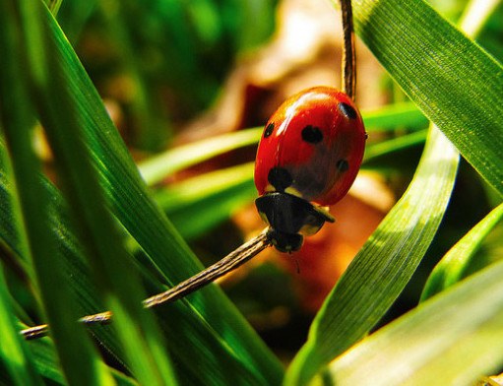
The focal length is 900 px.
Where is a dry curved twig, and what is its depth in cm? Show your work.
Position in the image: (178, 289)
Edges: (25, 338), (269, 245)
Apparent span = √((269 − 25)² + (338 − 245)²) = 261 px
Real span ≈ 1.1 cm
Depth = focal length × real span / apparent span = 900 × 1.1 / 261 = 3.8 cm
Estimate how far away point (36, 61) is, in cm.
3.1
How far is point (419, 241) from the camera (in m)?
0.041
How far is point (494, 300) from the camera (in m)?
0.031
